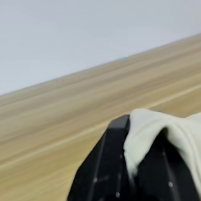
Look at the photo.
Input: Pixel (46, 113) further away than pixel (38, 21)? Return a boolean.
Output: False
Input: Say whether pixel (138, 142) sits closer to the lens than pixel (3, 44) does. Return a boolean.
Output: True
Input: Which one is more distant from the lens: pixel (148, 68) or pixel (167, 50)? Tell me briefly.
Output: That's pixel (167, 50).
